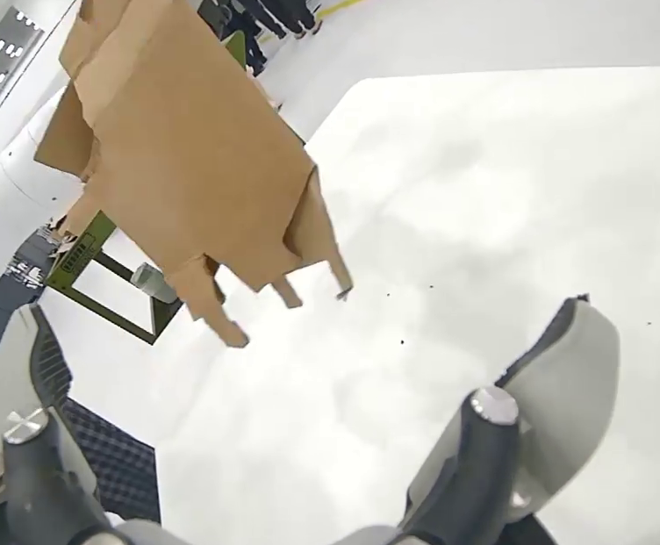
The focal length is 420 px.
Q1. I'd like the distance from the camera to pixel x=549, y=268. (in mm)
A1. It's 290 millimeters away.

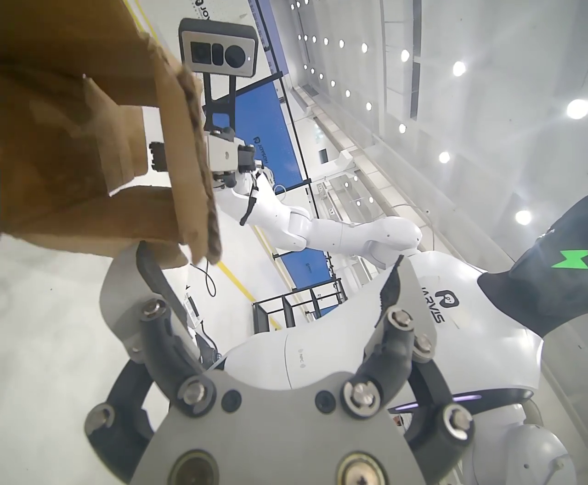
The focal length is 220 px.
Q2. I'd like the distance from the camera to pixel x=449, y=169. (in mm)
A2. It's 4024 millimeters away.

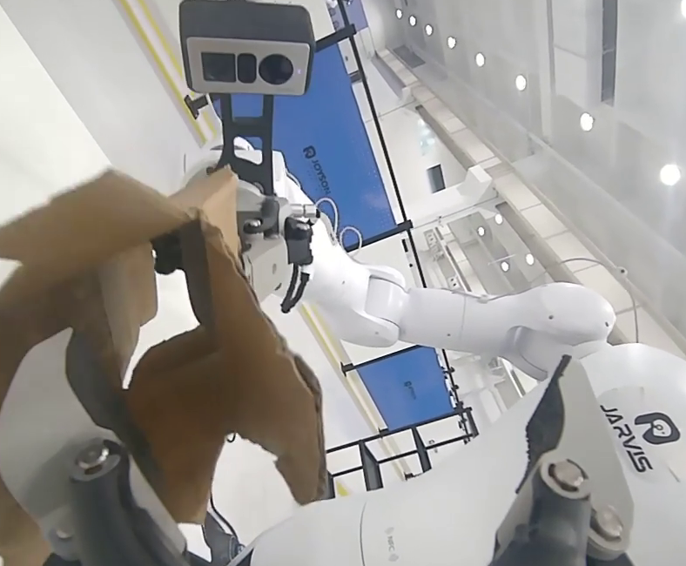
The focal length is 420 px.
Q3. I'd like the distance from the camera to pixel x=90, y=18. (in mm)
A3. It's 2103 millimeters away.

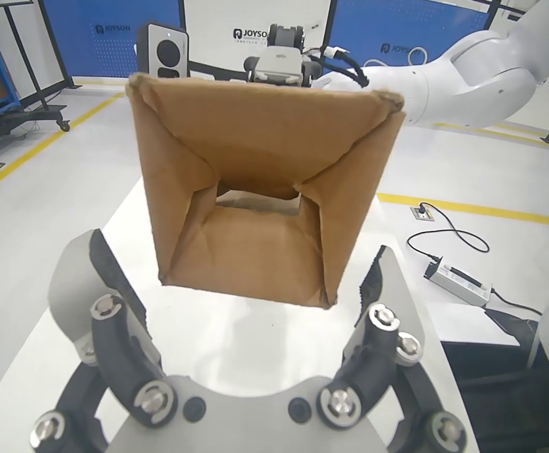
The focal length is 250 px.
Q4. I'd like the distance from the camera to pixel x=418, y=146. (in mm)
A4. It's 2414 millimeters away.

